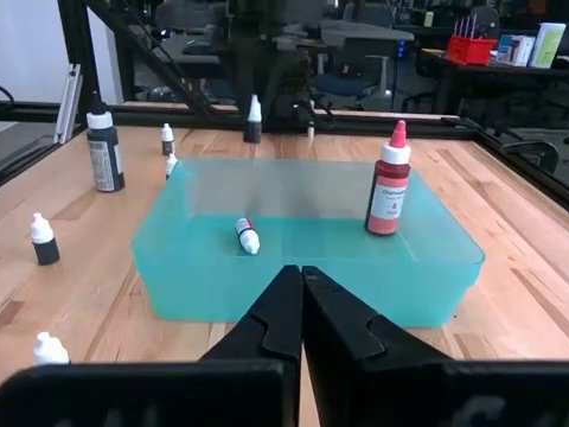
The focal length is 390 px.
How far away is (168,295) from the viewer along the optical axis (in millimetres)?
276

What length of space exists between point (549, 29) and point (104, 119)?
255.5 cm

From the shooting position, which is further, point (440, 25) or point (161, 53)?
point (440, 25)

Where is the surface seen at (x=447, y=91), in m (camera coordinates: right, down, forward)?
(1.064, -0.796, 2.564)

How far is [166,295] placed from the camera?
0.907 ft

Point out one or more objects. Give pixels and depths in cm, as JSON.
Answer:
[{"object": "taller red bottle", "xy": [391, 179], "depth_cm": 38.7}]

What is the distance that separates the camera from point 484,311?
327 mm

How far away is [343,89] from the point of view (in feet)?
9.829

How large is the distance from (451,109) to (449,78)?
0.691 ft

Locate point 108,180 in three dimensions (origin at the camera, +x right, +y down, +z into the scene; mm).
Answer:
(-220, -41, 469)

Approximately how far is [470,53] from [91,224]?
240.4 cm

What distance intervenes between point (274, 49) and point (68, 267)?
0.278m

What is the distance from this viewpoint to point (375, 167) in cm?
39.8

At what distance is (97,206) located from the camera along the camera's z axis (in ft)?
1.456

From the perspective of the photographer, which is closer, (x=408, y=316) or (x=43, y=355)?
(x=43, y=355)

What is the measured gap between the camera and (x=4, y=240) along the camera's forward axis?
1.228ft

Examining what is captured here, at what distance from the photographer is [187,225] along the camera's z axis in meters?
0.415

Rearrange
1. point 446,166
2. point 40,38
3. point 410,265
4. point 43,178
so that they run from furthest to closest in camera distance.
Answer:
point 40,38
point 446,166
point 43,178
point 410,265
